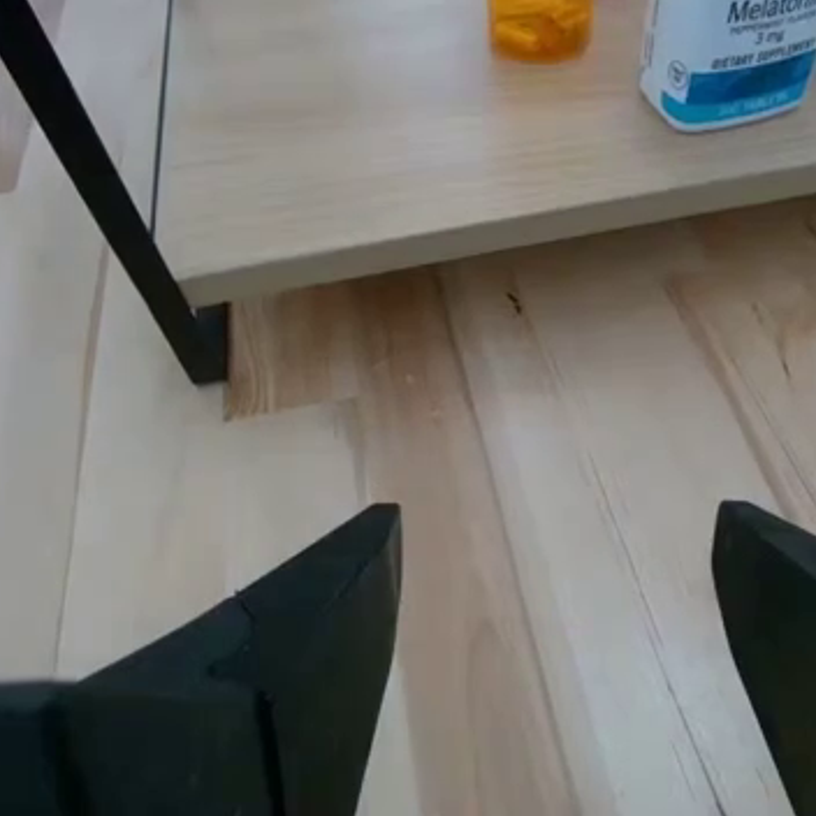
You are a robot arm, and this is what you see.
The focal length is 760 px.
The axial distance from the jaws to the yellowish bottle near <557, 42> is 8.2 inches.
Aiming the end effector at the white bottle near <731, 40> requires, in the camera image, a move up.
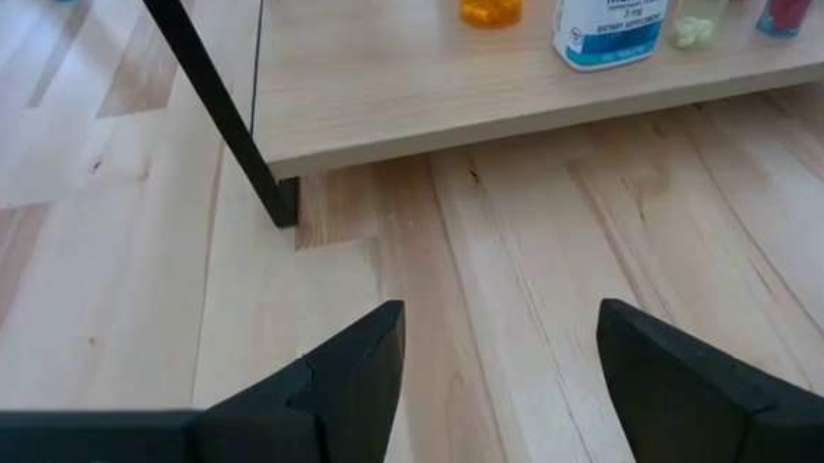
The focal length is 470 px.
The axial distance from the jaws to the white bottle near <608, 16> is 5.7 inches.
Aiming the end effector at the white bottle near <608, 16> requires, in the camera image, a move up.
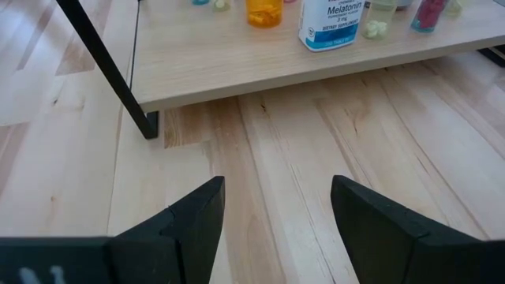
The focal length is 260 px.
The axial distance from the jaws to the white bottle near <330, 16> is 5.8 inches.
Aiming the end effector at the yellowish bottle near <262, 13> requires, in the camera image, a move up.
